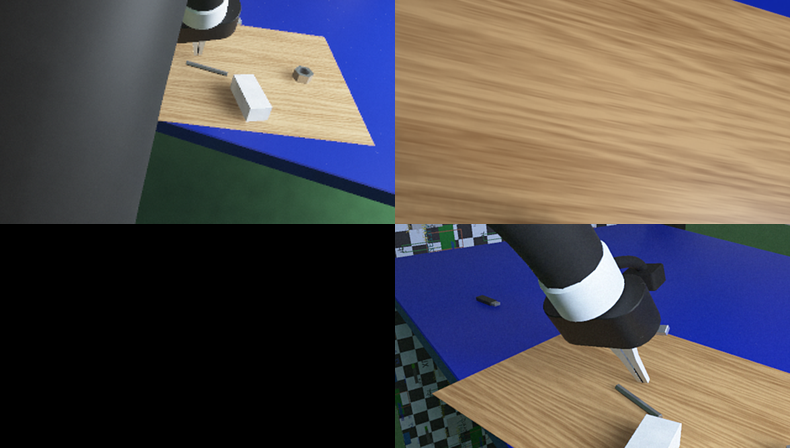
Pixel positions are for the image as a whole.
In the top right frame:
**Between point (627, 195) and point (685, 15), which is at greater depth?**
point (685, 15)

**Between point (623, 199) and point (696, 50), which is at greater depth?**
point (696, 50)

**What depth would a depth sensor at the camera report for point (500, 66)?**
11.3 centimetres

